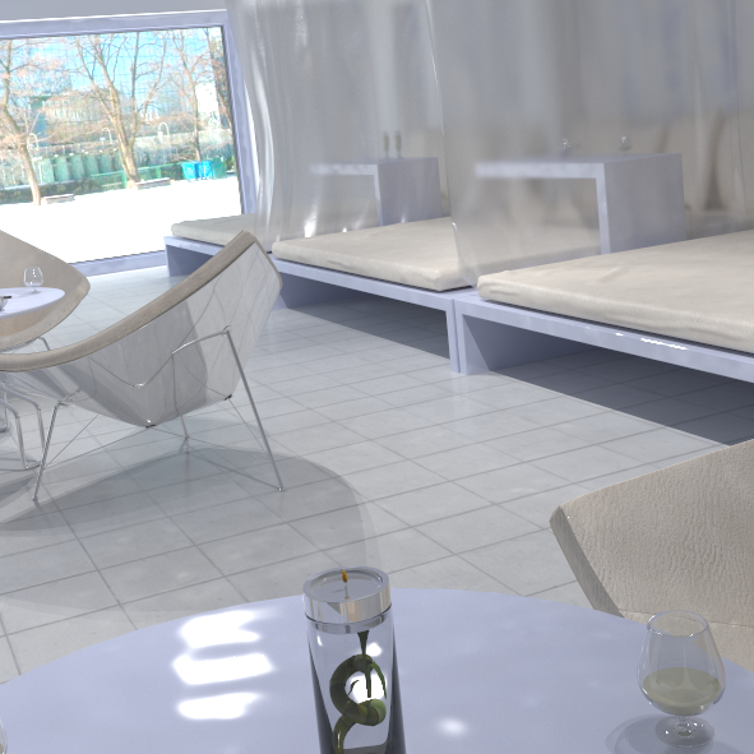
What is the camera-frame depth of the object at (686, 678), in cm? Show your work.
Opposite edges: (680, 610), (680, 746)
Physical size parallel to the image plane ≈ 10.8 cm
Size in the image = 746 - 610 = 136 px
Focal length ≈ 1130 px
Depth = focal length × physical size / size in the image = 1130 × 10.8 / 136 = 89.7 cm
